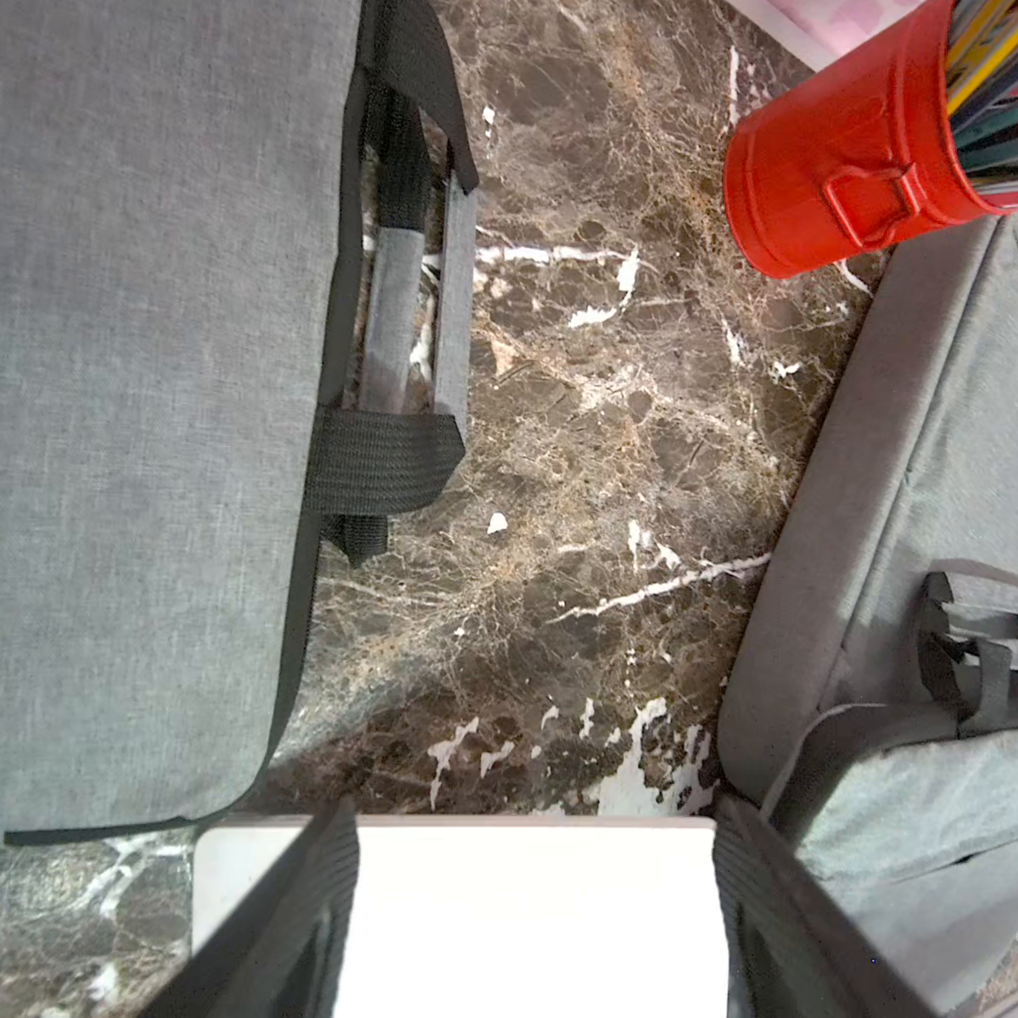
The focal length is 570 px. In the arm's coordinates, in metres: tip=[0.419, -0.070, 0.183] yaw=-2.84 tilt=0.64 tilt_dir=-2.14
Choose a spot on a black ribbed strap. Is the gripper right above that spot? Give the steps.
Black ribbed strap: at (386, 461)
Spot straight below the gripper: (336, 607)
Gap right in the image ≈ 0.013 m
Gap up in the image ≈ 0.058 m
Image right, in the arm's axes = (cos(yaw), sin(yaw)) = (cos(-2.84), sin(-2.84)) = (-0.955, -0.297)
Image up, in the arm's axes = (-sin(yaw), cos(yaw)) = (0.297, -0.955)
Move = gap right * image right + gap up * image up = 0.013 * (-0.955, -0.297) + 0.058 * (0.297, -0.955) = (0.005, -0.059) m
New position = tip + move = (0.419, -0.070) + (0.005, -0.059) = (0.424, -0.129) m
Length of the move = sqrt(0.005^2 + (-0.059)^2) = 0.059 m
Lined up (within 0.02 m)? 0.059 >= 0.02, so no
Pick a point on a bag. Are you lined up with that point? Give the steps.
Bag: at (58, 454)
Spot straight below the gripper: (336, 607)
Gap right in the image ≈ -0.083 m
Gap up in the image ≈ 0.060 m
Image right, in the arm's axes = (cos(yaw), sin(yaw)) = (cos(-2.84), sin(-2.84)) = (-0.955, -0.297)
Image up, in the arm's axes = (-sin(yaw), cos(yaw)) = (0.297, -0.955)
Move = gap right * image right + gap up * image up = -0.083 * (-0.955, -0.297) + 0.060 * (0.297, -0.955) = (0.097, -0.033) m
New position = tip + move = (0.419, -0.070) + (0.097, -0.033) = (0.516, -0.103) m
Length of the move = sqrt(0.097^2 + (-0.033)^2) = 0.102 m
Lined up (within 0.02 m)? 0.102 >= 0.02, so no
